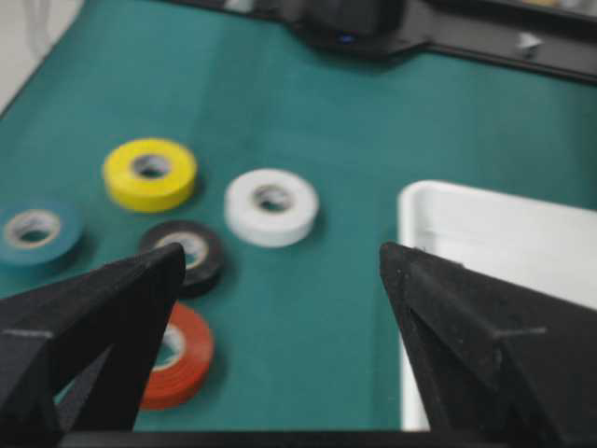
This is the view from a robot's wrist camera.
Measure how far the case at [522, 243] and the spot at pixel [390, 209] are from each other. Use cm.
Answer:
Best guess: 11.9 centimeters.
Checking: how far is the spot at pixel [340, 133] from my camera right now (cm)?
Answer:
I'd estimate 61.0 centimeters.
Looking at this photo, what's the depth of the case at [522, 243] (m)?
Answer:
Depth: 0.532 meters.
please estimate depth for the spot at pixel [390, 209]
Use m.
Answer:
0.545 meters.
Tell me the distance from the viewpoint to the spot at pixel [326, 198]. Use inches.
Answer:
Approximately 21.4 inches.
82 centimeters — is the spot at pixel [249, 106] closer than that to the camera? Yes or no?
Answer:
yes
